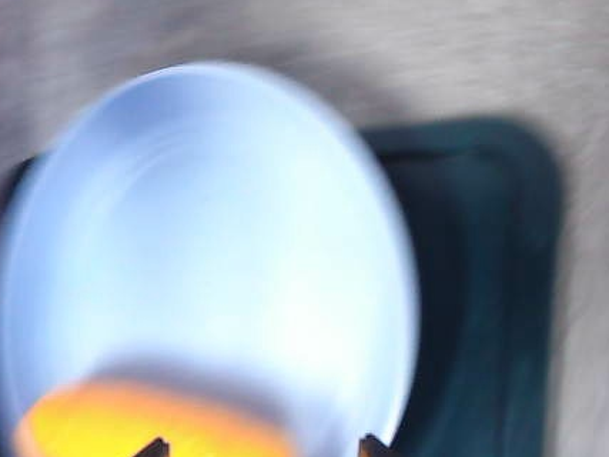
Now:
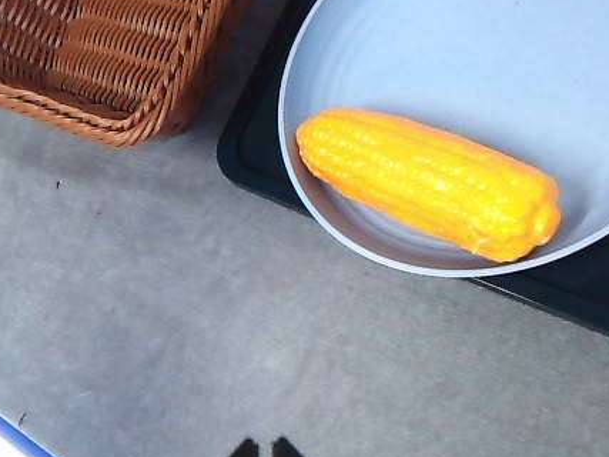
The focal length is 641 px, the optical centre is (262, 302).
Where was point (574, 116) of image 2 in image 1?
[298, 323]
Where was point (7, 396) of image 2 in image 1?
out of view
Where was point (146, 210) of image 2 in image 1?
out of view
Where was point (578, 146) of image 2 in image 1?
[313, 360]
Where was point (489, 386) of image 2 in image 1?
out of view
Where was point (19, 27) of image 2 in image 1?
out of view
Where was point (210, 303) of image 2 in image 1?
out of view
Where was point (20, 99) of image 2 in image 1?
out of view
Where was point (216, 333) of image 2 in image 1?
out of view
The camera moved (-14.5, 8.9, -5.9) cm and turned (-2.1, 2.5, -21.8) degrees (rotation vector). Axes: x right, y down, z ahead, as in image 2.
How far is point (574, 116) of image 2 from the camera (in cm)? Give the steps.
In image 1: (298, 323)
Lens distortion: small
Without the rotation = (298, 323) rotated by (2.1, -2.5, 21.8) degrees = (265, 307)
Shift in x = 265 − 574 = -309 px
Pixels from centre = 265 − 262 = 3 px
Depth = (focal length × move right − pixels from centre × move ahead) ÷ shift = (641 × (-14.5) − 3 × (-5.9)) ÷ (-309) = (-9294.5 − (-17.7)) ÷ (-309) = -9276.8 ÷ (-309) = 30.0 cm
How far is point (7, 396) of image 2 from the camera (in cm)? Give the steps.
In image 1: out of view, so can't triangulate
Estimated depth ≈ 41.7 cm
